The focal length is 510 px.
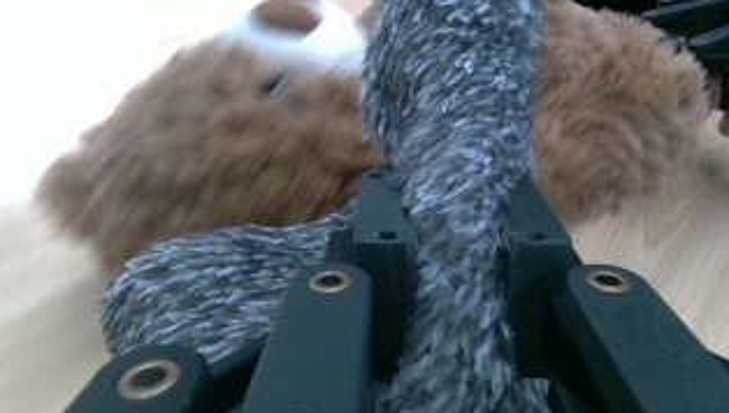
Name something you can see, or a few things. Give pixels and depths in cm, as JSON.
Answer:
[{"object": "bear", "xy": [231, 133], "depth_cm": 18.2}, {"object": "cloth", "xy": [444, 145], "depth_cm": 9.4}]

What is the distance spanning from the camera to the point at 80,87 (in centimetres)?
31.9

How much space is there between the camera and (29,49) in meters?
0.338

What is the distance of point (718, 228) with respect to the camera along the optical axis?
30.3 centimetres

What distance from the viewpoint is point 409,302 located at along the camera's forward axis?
86 mm

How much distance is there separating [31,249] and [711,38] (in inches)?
13.54

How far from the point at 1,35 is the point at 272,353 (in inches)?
14.99

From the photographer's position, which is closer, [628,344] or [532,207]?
[628,344]

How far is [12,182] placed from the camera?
0.860 ft

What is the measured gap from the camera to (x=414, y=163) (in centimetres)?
9.7

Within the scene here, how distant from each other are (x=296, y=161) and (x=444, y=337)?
4.44 inches

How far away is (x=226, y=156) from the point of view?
0.182m

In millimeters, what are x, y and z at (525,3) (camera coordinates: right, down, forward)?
(32, -40, 97)

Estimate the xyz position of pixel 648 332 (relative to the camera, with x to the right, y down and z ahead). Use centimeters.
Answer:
(3.6, 1.6, 6.0)

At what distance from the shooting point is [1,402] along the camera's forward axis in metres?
0.191

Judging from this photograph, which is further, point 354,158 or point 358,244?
point 354,158

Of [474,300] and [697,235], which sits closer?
[474,300]

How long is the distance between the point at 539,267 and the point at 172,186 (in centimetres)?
14.4
